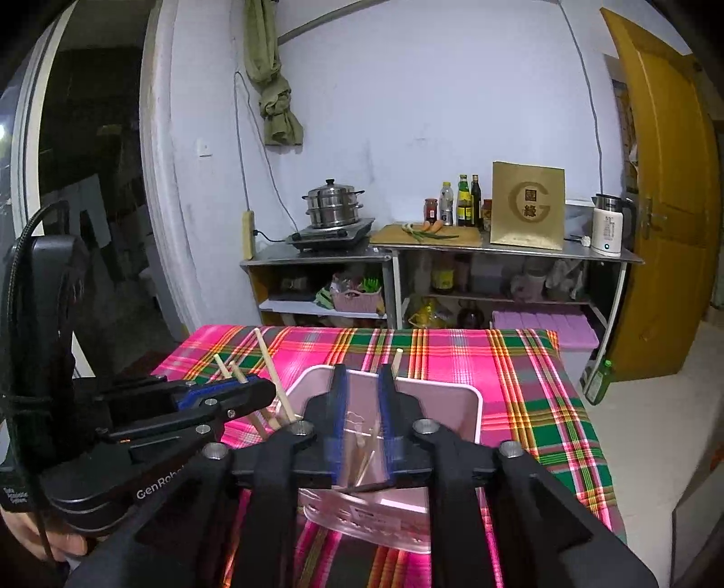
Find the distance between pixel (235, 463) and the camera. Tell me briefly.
It's 6.3 centimetres away.
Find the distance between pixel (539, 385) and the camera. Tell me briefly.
Somewhere near 33.8 centimetres.
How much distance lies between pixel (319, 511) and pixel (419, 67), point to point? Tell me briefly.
166.3 centimetres
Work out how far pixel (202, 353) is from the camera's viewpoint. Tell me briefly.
Around 52.2 centimetres.
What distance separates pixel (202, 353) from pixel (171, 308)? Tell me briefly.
roughly 141.8 centimetres
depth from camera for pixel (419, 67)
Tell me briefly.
The depth is 102.1 centimetres.
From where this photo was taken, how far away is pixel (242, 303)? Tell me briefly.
I'd estimate 131.3 centimetres.
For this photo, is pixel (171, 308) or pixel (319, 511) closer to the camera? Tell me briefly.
Closer: pixel (319, 511)
